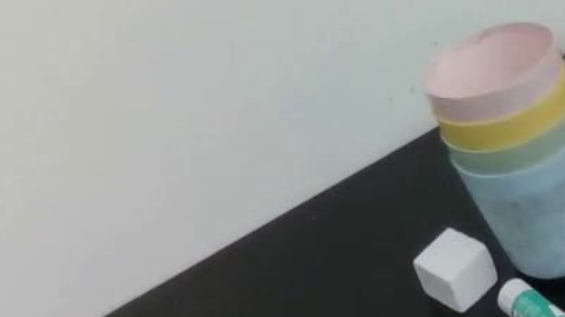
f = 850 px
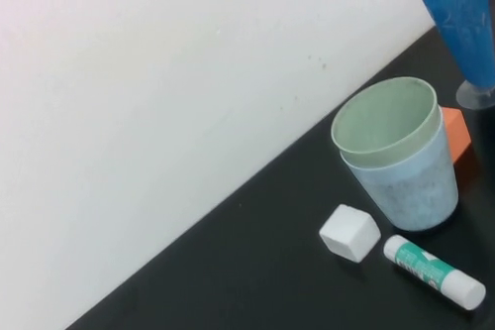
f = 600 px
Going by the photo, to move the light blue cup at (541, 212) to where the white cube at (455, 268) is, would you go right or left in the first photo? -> left
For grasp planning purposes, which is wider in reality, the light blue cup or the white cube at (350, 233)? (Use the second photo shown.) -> light blue cup
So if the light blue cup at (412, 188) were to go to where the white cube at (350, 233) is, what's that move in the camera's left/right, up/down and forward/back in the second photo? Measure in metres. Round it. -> 0.04 to the left, 0.03 down, 0.04 forward
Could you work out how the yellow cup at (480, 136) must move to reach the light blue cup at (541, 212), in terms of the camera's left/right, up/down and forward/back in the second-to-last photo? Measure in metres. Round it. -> 0.04 to the right, 0.04 down, 0.02 forward
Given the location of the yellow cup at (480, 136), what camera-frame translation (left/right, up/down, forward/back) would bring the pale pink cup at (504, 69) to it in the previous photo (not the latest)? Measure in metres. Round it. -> 0.02 to the left, 0.04 down, 0.02 back
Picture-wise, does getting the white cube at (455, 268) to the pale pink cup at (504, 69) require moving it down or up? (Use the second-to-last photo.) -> up
